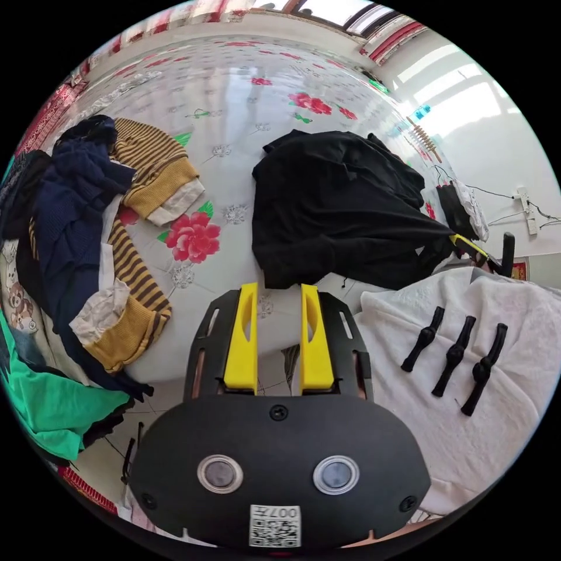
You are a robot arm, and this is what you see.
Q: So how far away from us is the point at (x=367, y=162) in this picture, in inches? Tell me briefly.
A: The depth of the point at (x=367, y=162) is 13.7 in.
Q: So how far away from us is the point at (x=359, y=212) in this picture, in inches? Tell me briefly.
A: The depth of the point at (x=359, y=212) is 12.0 in.
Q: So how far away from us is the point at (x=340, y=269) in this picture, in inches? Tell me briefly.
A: The depth of the point at (x=340, y=269) is 11.4 in.
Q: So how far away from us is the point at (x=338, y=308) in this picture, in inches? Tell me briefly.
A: The depth of the point at (x=338, y=308) is 3.9 in.
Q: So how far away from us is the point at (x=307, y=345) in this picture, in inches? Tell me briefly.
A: The depth of the point at (x=307, y=345) is 3.0 in.
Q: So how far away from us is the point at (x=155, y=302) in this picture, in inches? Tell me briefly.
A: The depth of the point at (x=155, y=302) is 7.6 in.
